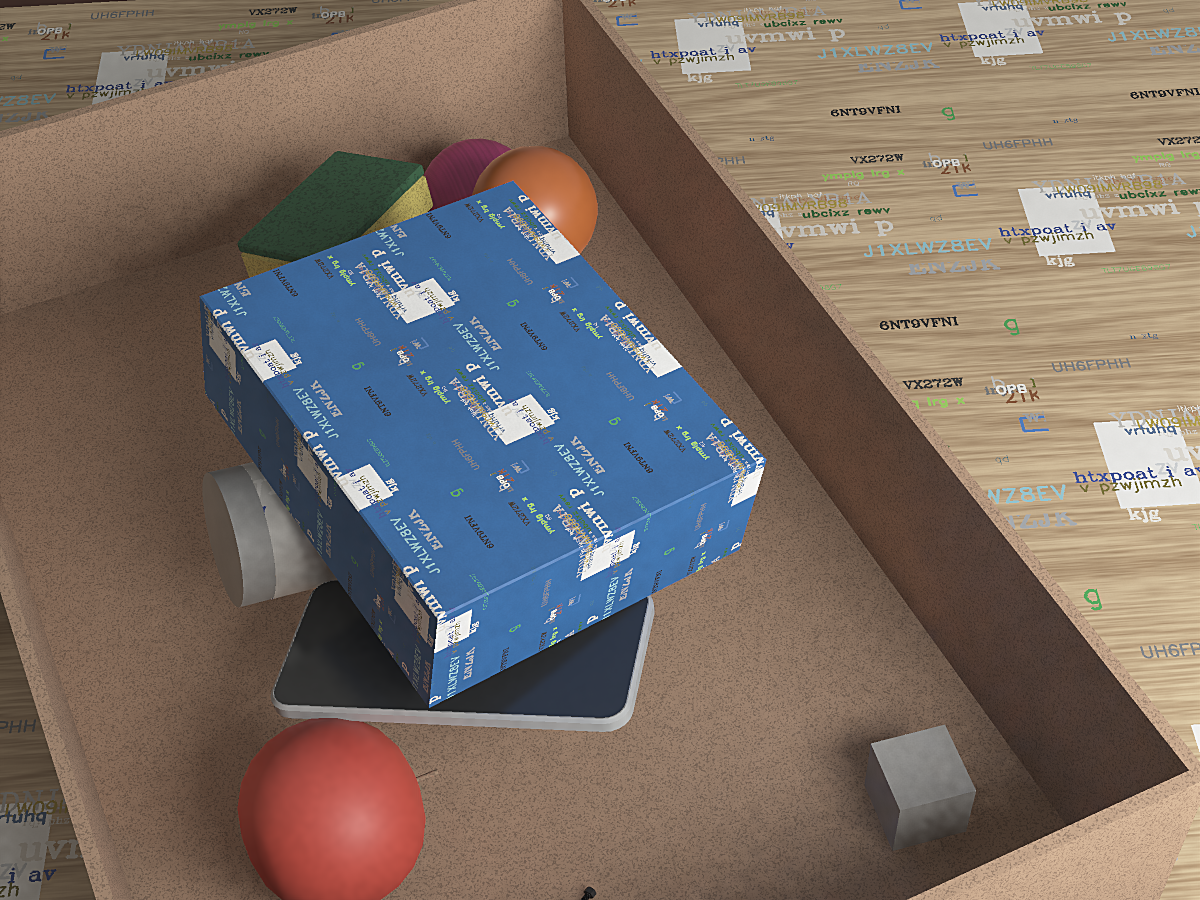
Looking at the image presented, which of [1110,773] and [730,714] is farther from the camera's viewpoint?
[730,714]

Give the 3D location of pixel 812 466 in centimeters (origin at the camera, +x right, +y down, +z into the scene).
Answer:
(11.1, 0.9, 95.9)

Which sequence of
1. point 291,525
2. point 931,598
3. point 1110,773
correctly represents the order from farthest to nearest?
point 931,598, point 291,525, point 1110,773

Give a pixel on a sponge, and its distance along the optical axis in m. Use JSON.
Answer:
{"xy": [336, 209], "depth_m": 0.960}

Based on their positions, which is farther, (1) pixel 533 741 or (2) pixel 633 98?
(2) pixel 633 98

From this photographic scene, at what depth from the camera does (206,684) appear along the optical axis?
2.901 feet

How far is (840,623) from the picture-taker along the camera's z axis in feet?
2.95

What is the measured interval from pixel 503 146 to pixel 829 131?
0.22 meters

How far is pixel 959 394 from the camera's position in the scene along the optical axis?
100.1cm

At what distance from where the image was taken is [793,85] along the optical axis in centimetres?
118.3

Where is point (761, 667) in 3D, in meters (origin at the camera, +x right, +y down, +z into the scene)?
(0.077, 0.104, 0.883)

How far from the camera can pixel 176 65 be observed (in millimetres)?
1213

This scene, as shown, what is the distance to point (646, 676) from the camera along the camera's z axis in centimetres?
88.1

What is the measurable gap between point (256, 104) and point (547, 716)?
0.44 metres

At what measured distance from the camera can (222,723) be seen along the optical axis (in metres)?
0.87

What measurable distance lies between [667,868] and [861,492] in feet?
0.70

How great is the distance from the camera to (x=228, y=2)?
1259 millimetres

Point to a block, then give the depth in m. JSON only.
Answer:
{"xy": [919, 787], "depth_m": 0.797}

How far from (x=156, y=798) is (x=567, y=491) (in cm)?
25.4
